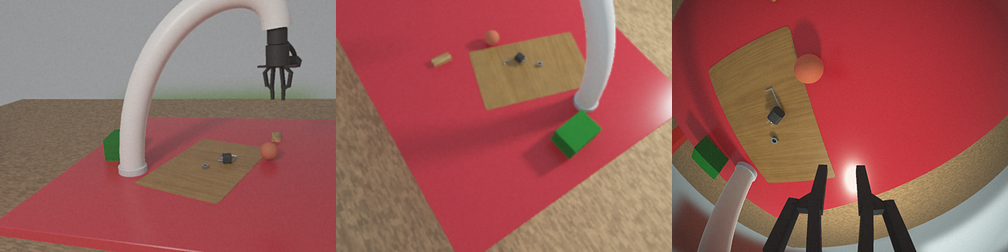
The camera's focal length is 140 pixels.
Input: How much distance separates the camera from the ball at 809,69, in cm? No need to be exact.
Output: 22
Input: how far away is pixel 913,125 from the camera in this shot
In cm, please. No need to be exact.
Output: 35
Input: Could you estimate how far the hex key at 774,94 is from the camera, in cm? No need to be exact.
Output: 29
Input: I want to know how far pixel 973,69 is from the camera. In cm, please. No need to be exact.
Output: 26
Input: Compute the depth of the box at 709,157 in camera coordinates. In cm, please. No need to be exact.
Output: 33
